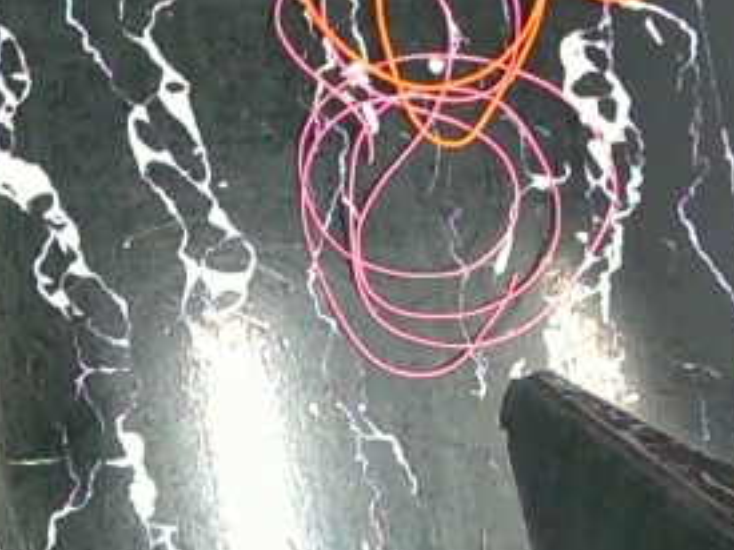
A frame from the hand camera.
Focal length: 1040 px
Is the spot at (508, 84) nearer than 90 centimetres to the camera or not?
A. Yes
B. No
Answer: A.
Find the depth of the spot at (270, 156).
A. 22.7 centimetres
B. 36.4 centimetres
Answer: B.
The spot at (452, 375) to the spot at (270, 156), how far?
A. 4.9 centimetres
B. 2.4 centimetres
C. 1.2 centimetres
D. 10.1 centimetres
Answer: D.
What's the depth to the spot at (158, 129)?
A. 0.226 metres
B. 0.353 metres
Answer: B.
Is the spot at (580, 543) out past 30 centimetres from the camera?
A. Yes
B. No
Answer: B.
